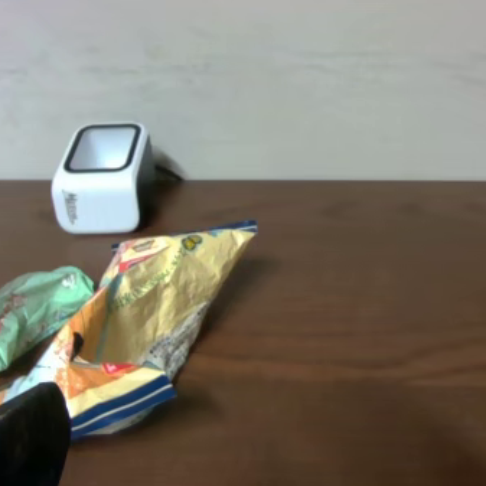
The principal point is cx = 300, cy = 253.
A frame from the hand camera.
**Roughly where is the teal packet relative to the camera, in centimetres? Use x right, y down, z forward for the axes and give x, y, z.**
(-20.3, 4.7, 32.9)

